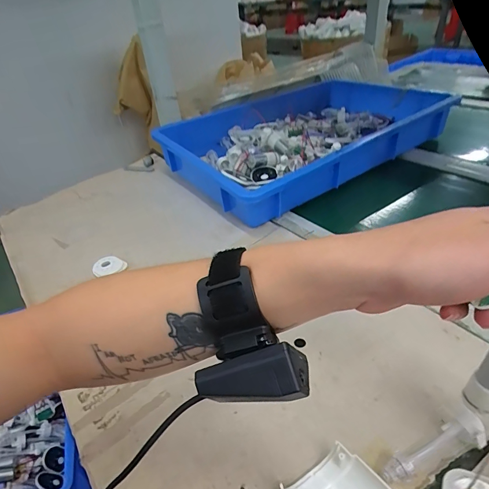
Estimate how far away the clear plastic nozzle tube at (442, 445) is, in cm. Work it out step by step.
Edge pixels: (386, 482), (478, 414)
Actual size ≈ 9.7 cm
Size in the image = √((478 - 386)² + (482 - 414)²) = 114 px
Focal length ≈ 360 px
Depth = focal length × actual size / size in the image = 360 × 9.7 / 114 = 30.6 cm
